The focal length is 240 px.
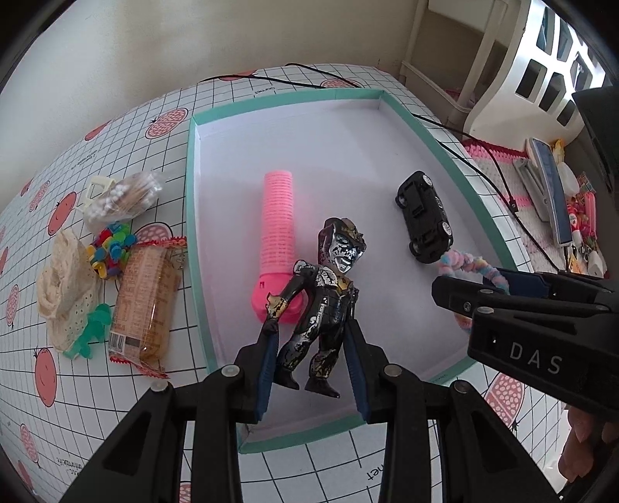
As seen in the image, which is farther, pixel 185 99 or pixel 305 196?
pixel 185 99

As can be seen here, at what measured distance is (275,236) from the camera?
0.142 metres

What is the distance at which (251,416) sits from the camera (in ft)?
0.207

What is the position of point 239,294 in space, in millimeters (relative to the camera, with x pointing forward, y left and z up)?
(153, 46, -19)

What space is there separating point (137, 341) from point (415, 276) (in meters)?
0.194

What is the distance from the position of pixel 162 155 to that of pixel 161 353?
0.212 m

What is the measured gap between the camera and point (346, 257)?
5.11 inches

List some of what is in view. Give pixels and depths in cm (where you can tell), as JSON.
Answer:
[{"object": "pastel fuzzy ring", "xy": [464, 263]}, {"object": "teal-rimmed white box", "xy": [192, 232], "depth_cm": 14.0}, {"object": "snack packet", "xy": [144, 301], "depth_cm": 12.6}, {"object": "cream lace cloth", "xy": [65, 286]}, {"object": "black toy car", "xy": [426, 217], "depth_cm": 15.6}, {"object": "pink ribbed roller", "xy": [276, 217], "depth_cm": 14.8}]

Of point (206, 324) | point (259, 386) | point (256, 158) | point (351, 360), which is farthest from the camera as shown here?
point (256, 158)

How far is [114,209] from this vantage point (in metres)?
0.133

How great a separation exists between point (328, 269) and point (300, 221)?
0.065 meters

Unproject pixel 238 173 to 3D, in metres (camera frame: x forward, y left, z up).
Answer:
(0.193, 0.062, 0.082)

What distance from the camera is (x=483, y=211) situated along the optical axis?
0.522ft

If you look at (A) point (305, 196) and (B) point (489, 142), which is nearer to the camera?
(A) point (305, 196)

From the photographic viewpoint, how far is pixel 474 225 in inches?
6.79

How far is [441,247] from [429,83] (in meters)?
0.390

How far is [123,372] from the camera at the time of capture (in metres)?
0.127

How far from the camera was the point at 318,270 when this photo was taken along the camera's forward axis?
12.4cm
